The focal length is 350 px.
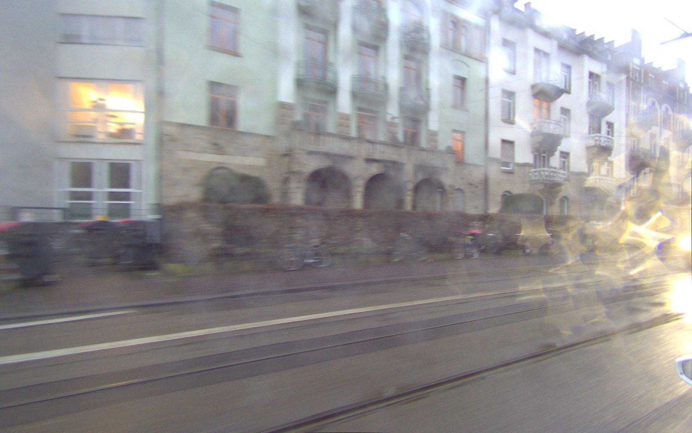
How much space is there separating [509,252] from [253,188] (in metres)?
12.1

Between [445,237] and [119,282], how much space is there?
38.4ft

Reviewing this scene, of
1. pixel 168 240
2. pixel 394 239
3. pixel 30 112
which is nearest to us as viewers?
pixel 168 240

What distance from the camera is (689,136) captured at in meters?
41.2

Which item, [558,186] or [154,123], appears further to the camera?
[558,186]

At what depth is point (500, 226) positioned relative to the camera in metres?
17.4

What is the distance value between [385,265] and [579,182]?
26517 mm

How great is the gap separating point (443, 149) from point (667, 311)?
14.7 metres

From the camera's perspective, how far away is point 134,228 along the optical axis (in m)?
10.2

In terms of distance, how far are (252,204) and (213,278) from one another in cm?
234

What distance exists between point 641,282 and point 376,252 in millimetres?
7554

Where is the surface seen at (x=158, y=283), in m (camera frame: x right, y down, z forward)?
(-4.47, 1.44, 8.33)

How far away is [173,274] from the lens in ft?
30.8

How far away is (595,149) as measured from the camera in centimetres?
3178

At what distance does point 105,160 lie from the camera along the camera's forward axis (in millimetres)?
17049

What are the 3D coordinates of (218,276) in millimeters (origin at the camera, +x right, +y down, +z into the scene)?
(-3675, 1567, 10000)

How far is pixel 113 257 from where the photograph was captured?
11.6 m

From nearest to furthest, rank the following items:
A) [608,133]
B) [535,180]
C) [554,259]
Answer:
[554,259], [535,180], [608,133]

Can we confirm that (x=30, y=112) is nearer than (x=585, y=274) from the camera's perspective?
No

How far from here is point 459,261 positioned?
43.0 feet

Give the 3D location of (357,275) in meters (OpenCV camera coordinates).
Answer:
(0.24, 1.46, 9.65)

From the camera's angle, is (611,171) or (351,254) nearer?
(351,254)

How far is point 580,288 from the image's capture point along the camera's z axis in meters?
8.28
